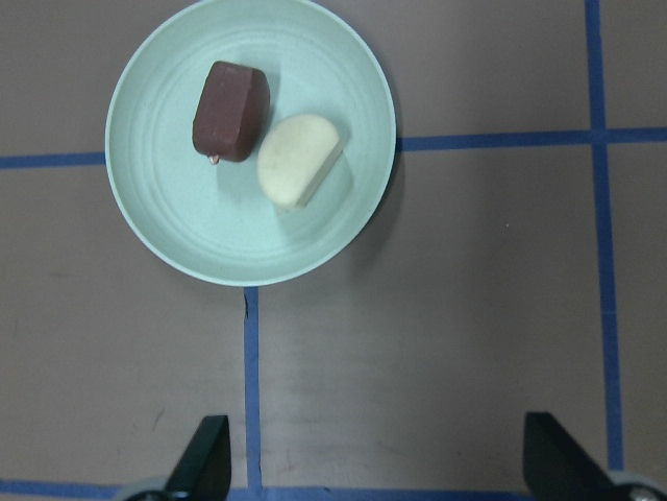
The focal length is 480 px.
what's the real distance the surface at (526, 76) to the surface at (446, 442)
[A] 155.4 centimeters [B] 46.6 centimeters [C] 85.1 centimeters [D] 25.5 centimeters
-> [D] 25.5 centimeters
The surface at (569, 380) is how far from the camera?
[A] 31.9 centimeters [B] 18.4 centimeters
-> [A] 31.9 centimeters
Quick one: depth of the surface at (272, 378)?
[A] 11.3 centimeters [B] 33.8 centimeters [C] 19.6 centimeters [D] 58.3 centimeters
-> [B] 33.8 centimeters
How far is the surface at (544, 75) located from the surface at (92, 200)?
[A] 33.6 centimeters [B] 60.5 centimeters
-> [A] 33.6 centimeters
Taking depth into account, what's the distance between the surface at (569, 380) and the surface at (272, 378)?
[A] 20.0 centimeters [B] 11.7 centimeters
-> [A] 20.0 centimeters
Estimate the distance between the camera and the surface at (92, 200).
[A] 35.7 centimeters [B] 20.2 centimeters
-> [A] 35.7 centimeters
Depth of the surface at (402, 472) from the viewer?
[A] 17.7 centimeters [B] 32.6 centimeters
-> [B] 32.6 centimeters
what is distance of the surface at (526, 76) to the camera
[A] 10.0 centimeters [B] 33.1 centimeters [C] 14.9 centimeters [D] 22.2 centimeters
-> [B] 33.1 centimeters
